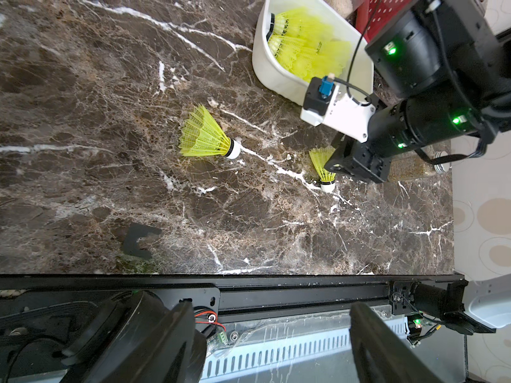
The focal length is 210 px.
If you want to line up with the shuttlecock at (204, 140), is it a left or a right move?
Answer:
left
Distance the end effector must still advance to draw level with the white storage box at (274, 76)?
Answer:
30.8 cm
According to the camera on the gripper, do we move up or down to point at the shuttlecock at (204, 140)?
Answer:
up
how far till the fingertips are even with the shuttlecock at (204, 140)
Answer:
19.7 cm
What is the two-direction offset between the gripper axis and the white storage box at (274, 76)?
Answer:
0.7 cm right, then 8.7 cm up
